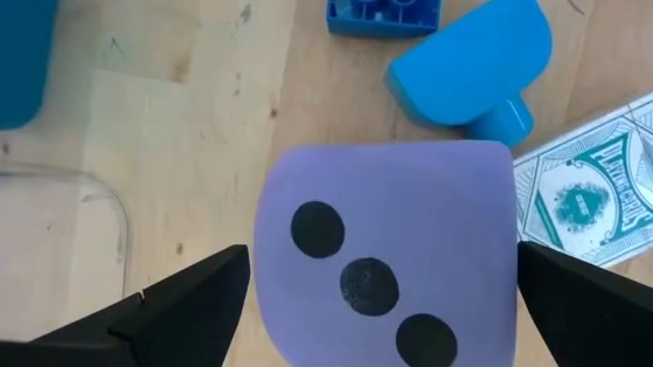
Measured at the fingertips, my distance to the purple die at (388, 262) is 0.6 centimeters.
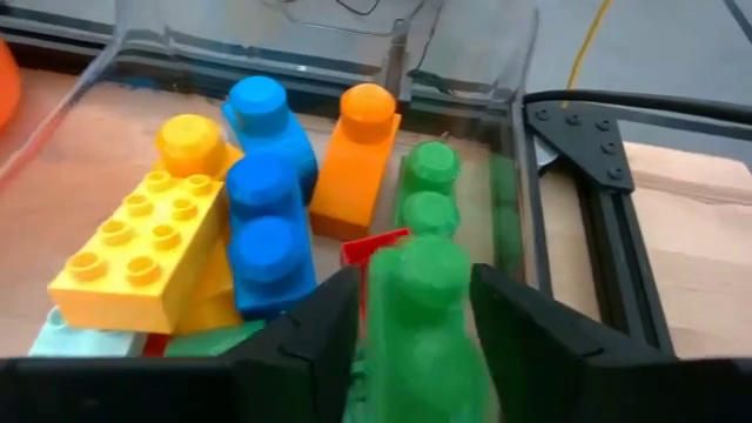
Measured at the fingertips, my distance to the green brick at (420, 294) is 0.7 centimeters.
